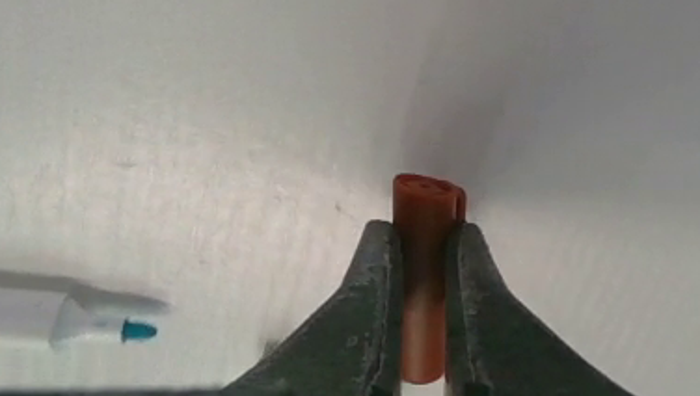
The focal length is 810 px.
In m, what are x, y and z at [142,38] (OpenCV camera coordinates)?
(-0.039, -0.031, 0.157)

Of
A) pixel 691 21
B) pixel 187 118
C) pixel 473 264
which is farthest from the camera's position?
pixel 187 118

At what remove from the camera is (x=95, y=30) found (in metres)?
0.158

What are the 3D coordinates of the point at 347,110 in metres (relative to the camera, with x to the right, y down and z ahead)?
(0.000, -0.017, 0.157)

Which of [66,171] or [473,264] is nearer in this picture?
[473,264]

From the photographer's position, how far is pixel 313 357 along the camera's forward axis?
3.43 inches

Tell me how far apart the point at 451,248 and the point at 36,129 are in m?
0.091

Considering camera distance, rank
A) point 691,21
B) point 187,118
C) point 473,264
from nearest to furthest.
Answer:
1. point 473,264
2. point 691,21
3. point 187,118

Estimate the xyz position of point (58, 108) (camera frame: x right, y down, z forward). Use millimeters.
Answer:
(-57, -18, 166)

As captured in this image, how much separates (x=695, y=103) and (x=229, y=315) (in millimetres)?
107

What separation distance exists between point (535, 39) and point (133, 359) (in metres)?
0.115

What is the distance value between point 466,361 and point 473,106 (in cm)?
7.5

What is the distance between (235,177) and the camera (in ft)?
0.547

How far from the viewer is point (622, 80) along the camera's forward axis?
146 millimetres

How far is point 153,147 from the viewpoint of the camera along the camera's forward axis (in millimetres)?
167

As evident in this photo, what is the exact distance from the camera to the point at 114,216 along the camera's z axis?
17.5 centimetres

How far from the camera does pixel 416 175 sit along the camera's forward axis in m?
0.159

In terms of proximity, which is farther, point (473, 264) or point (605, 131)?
point (605, 131)

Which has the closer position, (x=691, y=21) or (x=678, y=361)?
(x=691, y=21)

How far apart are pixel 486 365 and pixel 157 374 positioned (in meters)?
0.124

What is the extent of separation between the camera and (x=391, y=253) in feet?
0.415

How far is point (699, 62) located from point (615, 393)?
0.085 m

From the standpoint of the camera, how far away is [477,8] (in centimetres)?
14.4
